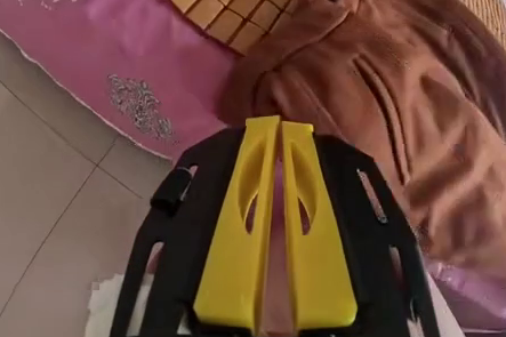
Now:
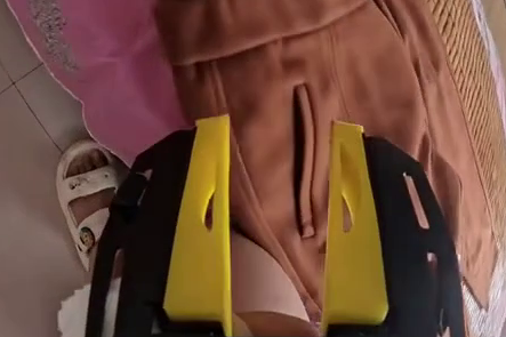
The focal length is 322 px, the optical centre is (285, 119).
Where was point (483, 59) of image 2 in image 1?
[495, 2]
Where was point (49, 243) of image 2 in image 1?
hidden
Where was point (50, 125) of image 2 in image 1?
[138, 187]
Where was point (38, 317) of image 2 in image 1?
out of view
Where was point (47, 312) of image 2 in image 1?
out of view
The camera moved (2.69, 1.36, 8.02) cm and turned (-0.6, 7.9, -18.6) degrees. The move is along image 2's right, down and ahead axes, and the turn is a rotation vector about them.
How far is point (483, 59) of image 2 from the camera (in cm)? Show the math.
In image 1: (495, 2)
Lens distortion: too large to triangulate
Estimated depth ~ 88.4 cm
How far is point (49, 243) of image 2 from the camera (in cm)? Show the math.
In image 1: hidden, so can't triangulate
Estimated depth ~ 52.3 cm
